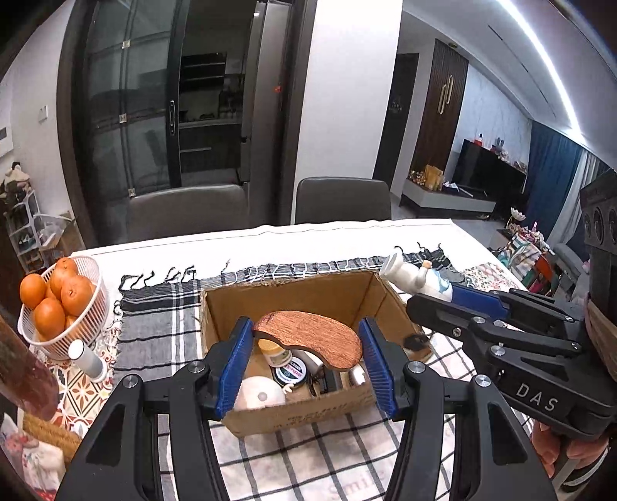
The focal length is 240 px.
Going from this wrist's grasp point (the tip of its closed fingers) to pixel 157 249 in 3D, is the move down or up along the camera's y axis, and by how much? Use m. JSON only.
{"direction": "up", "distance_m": 0.067}

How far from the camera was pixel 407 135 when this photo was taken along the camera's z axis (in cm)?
247.7

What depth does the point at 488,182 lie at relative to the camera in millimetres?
2767

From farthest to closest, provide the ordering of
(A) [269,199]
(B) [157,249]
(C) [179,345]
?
(A) [269,199] > (B) [157,249] > (C) [179,345]

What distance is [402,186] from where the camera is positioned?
9.042ft

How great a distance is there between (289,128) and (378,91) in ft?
2.15

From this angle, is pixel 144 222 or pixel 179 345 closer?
pixel 179 345

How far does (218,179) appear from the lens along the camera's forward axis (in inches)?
108.85

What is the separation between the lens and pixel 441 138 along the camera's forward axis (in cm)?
231.2

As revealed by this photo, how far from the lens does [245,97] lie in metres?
1.22

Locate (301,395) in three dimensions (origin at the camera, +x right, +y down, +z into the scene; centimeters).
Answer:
(-0.6, 19.2, 30.4)

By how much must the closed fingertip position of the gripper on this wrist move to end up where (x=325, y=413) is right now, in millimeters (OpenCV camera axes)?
(23, 143, 107)

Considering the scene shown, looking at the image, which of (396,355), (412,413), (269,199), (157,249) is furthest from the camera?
(269,199)

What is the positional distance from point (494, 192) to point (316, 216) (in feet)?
12.86

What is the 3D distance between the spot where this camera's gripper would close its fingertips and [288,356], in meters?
0.21

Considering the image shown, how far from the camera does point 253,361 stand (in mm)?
331

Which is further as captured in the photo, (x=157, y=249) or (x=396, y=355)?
(x=157, y=249)

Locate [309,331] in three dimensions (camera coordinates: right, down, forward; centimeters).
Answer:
(0.2, 3.4, 11.1)

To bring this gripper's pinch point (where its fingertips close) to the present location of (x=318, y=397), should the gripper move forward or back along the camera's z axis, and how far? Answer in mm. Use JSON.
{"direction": "forward", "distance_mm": 44}

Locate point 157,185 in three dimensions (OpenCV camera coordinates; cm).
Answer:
(-95.2, -49.3, 125.6)

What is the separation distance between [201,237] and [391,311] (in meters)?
0.51

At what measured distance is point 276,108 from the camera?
4.274 ft

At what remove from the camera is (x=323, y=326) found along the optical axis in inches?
4.45

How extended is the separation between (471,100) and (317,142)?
2658 millimetres

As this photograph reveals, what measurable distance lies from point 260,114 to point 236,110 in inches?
76.88

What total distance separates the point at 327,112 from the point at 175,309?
1.34m

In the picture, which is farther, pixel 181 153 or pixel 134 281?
pixel 181 153
